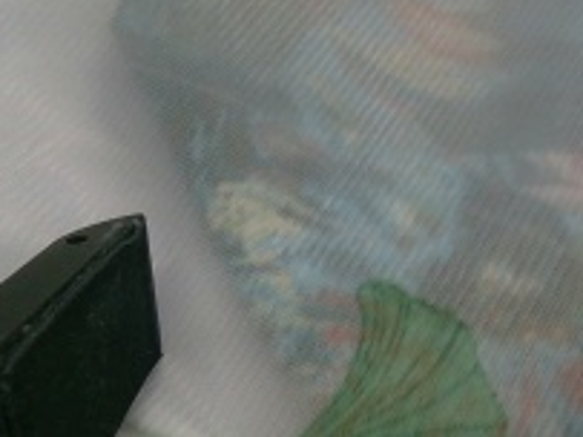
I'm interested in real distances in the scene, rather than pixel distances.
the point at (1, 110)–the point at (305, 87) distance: 2 in
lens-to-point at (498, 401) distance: 4 in
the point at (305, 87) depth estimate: 4 in
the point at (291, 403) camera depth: 4 in
